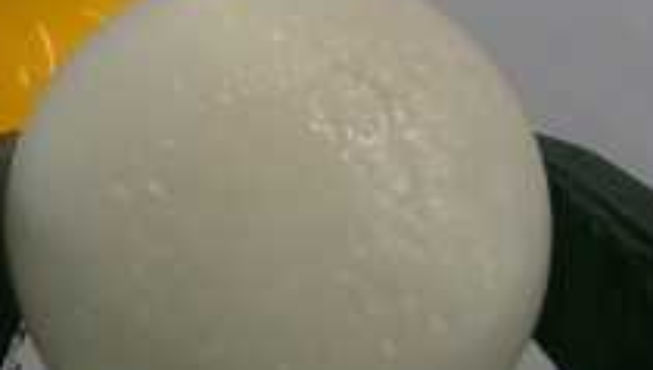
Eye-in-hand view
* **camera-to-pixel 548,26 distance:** 20.6 cm
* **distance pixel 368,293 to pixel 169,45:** 3.5 cm
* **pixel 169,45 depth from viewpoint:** 7.4 cm
